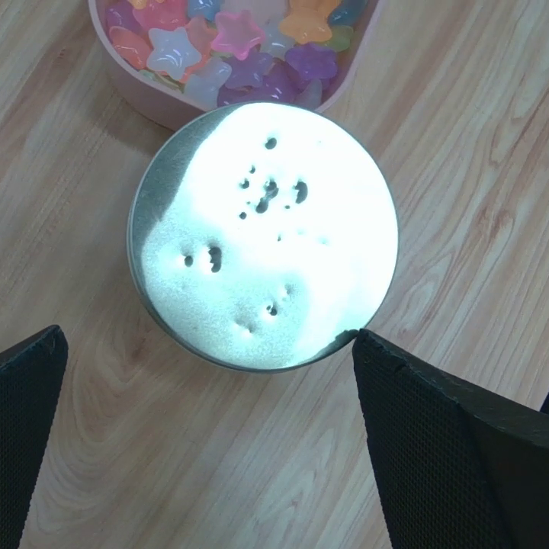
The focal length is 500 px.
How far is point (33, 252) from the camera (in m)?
0.208
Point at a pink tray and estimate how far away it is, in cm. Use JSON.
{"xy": [164, 105], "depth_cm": 18.7}
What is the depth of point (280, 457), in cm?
21.2
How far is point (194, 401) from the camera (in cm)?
21.0
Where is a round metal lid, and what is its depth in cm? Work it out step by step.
Pixel: (262, 242)
Endpoints: (143, 177), (383, 297)
Apparent span = sqrt((383 - 143)^2 + (297 - 177)^2) = 268 px
Real span ≈ 8.1 cm
Distance = focal length * real span / apparent span = 500 * 8.1 / 268 = 15.1 cm
